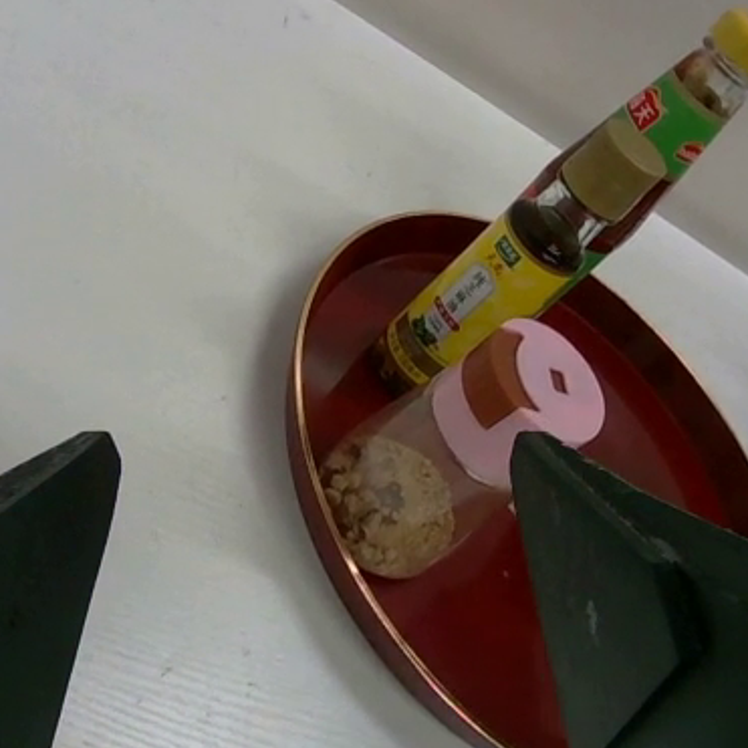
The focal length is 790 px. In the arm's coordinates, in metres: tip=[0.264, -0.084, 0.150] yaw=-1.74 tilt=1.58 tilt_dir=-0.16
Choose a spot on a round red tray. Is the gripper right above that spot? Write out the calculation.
Round red tray: at (456, 632)
Spot straight below the gripper: (86, 666)
Gap right in the image ≈ 0.140 m
Gap up in the image ≈ 0.036 m
Image right, in the arm's axes = (cos(yaw), sin(yaw)) = (cos(-1.74), sin(-1.74)) = (-0.168, -0.986)
Image up, in the arm's axes = (-sin(yaw), cos(yaw)) = (0.986, -0.168)
Move = gap right · image right + gap up · image up = 0.140 · (-0.168, -0.986) + 0.036 · (0.986, -0.168) = (0.012, -0.144) m
Target = tip + move = (0.264, -0.084) + (0.012, -0.144) = (0.276, -0.228) m
Distance to move = √(0.012² + (-0.144)²) = 0.144 m
Lined up (within 0.02 m)? 0.144 ≥ 0.02, so no
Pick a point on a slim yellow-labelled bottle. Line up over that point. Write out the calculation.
Slim yellow-labelled bottle: at (527, 255)
Spot straight below the gripper: (86, 666)
Gap right in the image ≈ 0.106 m
Gap up in the image ≈ 0.142 m
Image right, in the arm's axes = (cos(yaw), sin(yaw)) = (cos(-1.74), sin(-1.74)) = (-0.168, -0.986)
Image up, in the arm's axes = (-sin(yaw), cos(yaw)) = (0.986, -0.168)
Move = gap right · image right + gap up · image up = 0.106 · (-0.168, -0.986) + 0.142 · (0.986, -0.168) = (0.122, -0.128) m
Target = tip + move = (0.264, -0.084) + (0.122, -0.128) = (0.386, -0.212) m
Distance to move = √(0.122² + (-0.128)²) = 0.177 m
Lined up already (within 0.02 m)? 0.177 ≥ 0.02, so no
